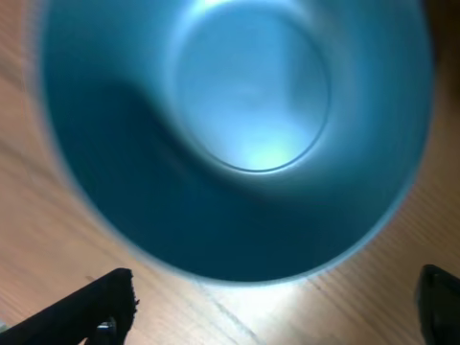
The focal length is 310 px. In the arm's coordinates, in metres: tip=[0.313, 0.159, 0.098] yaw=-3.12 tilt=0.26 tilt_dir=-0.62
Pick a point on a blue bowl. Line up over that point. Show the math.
Blue bowl: at (246, 125)
Where the gripper would land: (300, 183)
Gap right in the picture: about -0.035 m
Gap up in the picture: about 0.032 m
Picture right, in the arm's axes = (cos(yaw), sin(yaw)) = (cos(-3.12), sin(-3.12)) = (-1.000, -0.022)
Picture up, in the arm's axes = (-sin(yaw), cos(yaw)) = (0.022, -1.000)
Move = gap right * picture right + gap up * picture up = -0.035 * (-1.000, -0.022) + 0.032 * (0.022, -1.000) = (0.036, -0.031) m
New position = tip + move = (0.313, 0.159) + (0.036, -0.031) = (0.349, 0.128) m
Length of the move = sqrt(0.036^2 + (-0.031)^2) = 0.048 m
Lined up already (within 0.02 m)? 0.048 >= 0.02, so no
